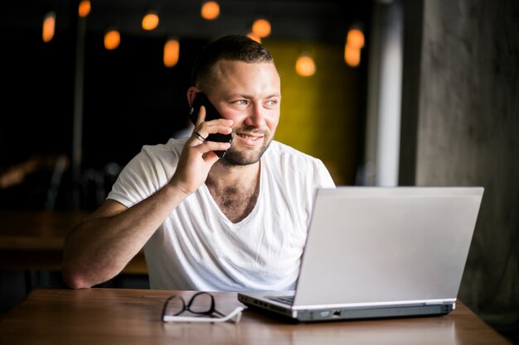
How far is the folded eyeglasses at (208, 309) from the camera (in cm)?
159.5
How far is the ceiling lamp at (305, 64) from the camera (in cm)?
745.3
